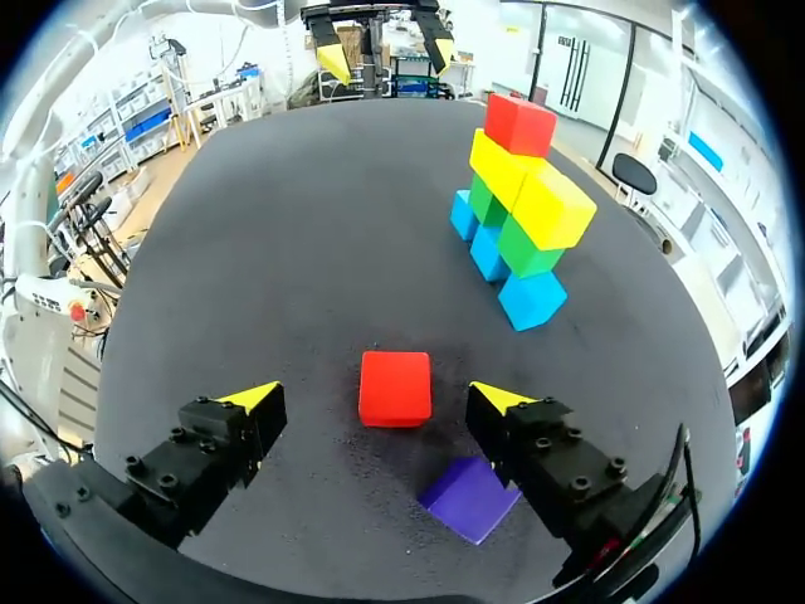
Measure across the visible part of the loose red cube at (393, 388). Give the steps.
Actual span ≈ 3.0 cm
Endpoints: (359, 388), (432, 388)
Span in the image = 432 − 359 = 73 px
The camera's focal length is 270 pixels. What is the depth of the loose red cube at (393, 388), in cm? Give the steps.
Depth = focal length × actual span / span in the image = 270 × 3.0 / 73 = 11.1 cm
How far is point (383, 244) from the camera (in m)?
0.197
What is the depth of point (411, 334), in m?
0.154
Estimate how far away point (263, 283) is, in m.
0.174
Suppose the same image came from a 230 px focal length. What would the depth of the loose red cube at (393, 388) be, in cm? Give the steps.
Depth = focal length × actual span / span in the image = 230 × 3.0 / 73 = 9.5 cm
